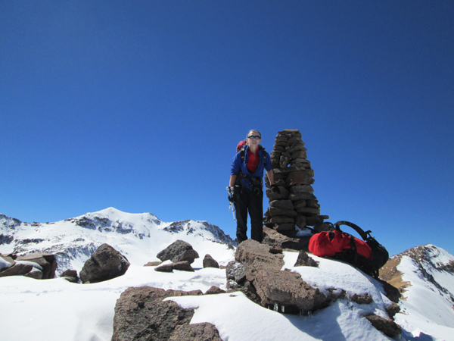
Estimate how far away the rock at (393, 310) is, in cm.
419.7
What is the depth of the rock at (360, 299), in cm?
410.2
